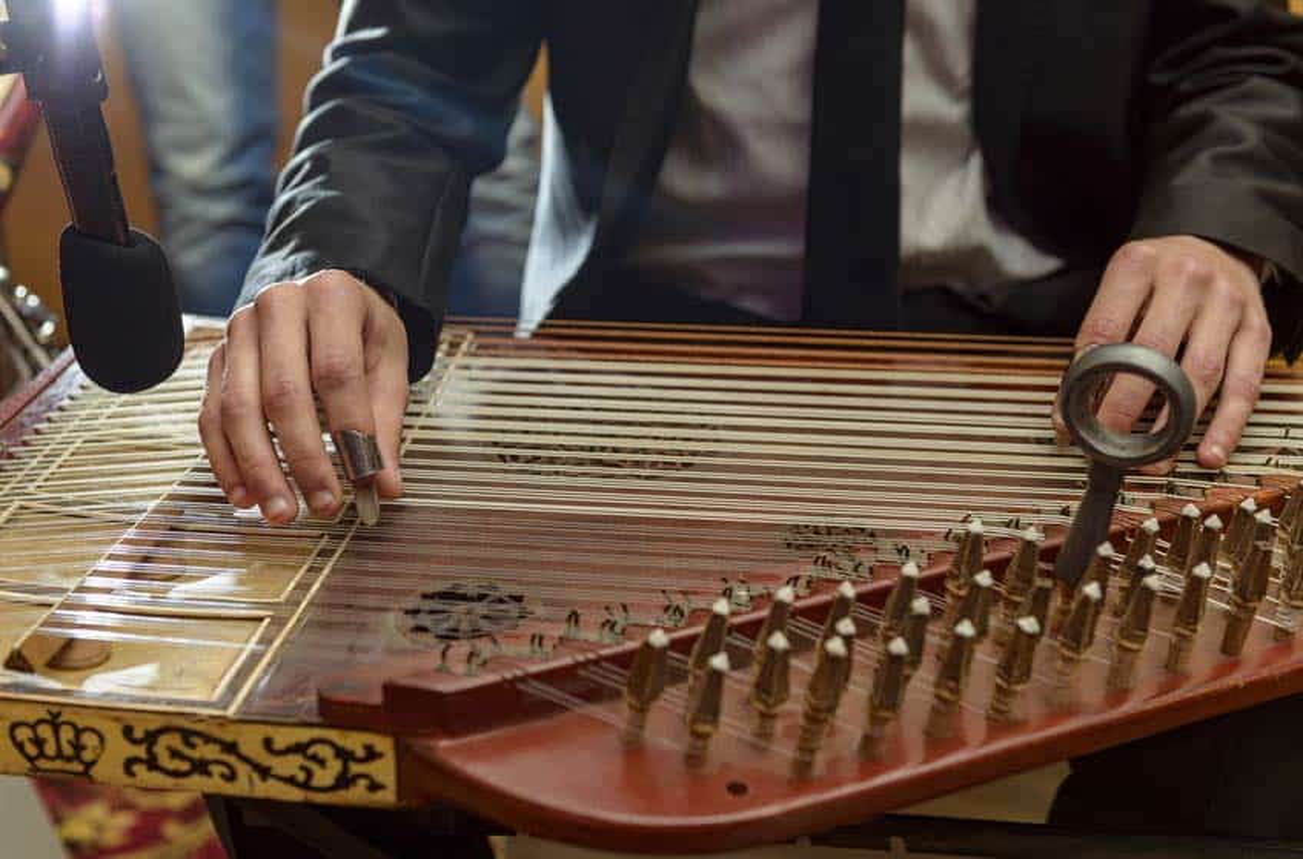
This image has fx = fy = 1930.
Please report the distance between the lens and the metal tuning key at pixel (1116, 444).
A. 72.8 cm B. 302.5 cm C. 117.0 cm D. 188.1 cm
A. 72.8 cm
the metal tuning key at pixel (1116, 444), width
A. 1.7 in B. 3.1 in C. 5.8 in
A. 1.7 in
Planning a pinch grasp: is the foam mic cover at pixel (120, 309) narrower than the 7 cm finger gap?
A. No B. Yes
B. Yes
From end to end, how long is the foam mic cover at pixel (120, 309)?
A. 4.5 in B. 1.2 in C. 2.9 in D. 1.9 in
C. 2.9 in
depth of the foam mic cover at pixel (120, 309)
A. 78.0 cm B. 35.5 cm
A. 78.0 cm
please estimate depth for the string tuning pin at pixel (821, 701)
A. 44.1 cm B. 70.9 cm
B. 70.9 cm
